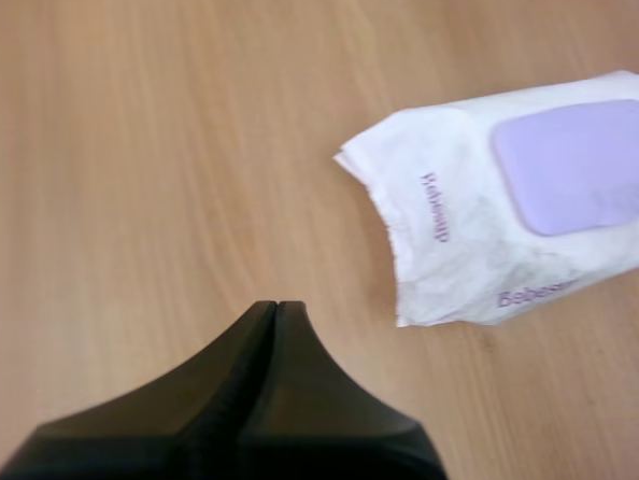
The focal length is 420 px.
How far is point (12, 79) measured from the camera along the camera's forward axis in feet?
0.85

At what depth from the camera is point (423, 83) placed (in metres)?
0.30

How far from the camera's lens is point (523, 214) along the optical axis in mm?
214

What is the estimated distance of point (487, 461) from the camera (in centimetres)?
25.2

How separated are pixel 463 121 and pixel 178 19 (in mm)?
205

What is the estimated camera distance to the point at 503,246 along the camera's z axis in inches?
8.59

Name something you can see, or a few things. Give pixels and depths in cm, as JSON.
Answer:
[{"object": "worktop", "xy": [130, 137], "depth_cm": 26.3}, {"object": "wet wipes pack", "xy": [452, 235], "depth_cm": 23.0}]

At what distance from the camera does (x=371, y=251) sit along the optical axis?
10.65 inches

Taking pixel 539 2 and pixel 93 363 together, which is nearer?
pixel 93 363

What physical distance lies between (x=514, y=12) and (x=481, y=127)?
0.18m

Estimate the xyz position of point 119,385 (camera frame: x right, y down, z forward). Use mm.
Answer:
(-111, 81, 232)

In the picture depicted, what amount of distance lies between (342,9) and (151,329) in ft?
0.85

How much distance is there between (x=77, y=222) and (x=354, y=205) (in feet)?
0.56

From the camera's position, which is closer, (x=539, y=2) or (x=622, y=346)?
(x=622, y=346)

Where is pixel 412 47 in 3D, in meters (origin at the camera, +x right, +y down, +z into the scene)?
(0.070, -0.144, 0.310)

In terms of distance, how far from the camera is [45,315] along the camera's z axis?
0.23 metres

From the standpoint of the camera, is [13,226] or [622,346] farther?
[622,346]

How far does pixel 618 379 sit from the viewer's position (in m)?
0.28
